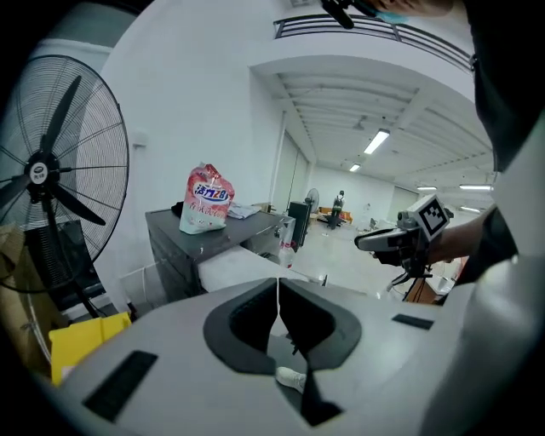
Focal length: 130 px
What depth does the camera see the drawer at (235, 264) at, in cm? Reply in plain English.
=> Along the camera's viewing axis, the drawer at (235, 264) is 35.1 centimeters out.
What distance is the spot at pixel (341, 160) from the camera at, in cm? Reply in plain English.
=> Relative to the camera, the spot at pixel (341, 160) sits at a depth of 473.2 centimeters.
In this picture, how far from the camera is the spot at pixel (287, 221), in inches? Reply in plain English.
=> Along the camera's viewing axis, the spot at pixel (287, 221) is 79.9 inches out.
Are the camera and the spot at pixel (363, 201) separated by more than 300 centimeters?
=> Yes.
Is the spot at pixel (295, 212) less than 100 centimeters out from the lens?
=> No.
